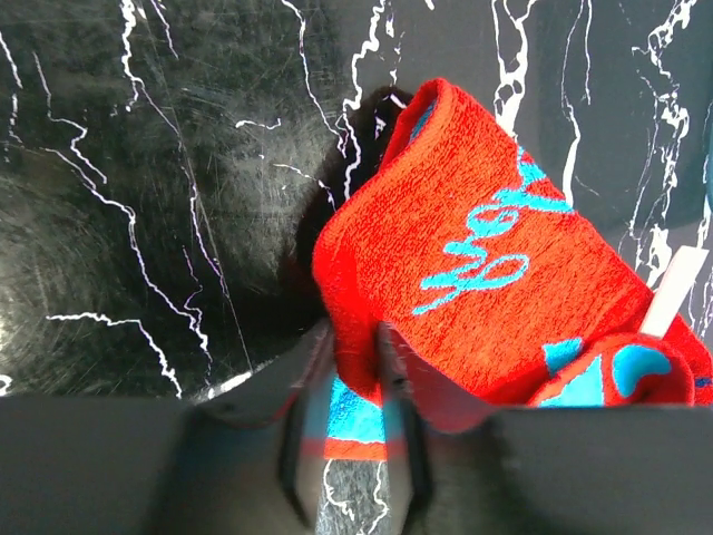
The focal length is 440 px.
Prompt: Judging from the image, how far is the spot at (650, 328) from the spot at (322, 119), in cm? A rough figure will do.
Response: 21

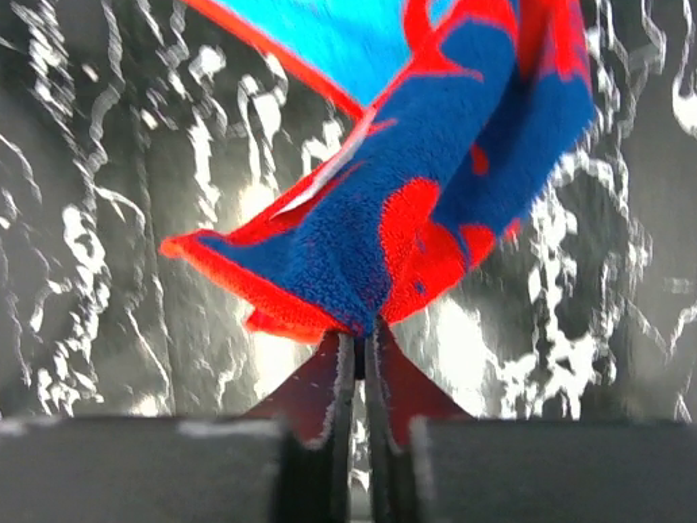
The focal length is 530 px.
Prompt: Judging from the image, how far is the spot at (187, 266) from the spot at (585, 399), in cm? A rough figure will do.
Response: 27

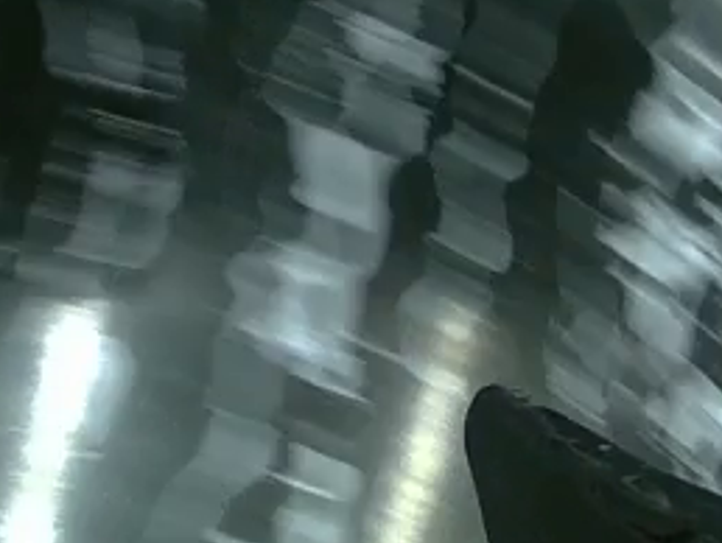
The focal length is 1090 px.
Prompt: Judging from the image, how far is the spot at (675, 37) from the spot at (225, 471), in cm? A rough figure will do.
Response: 16

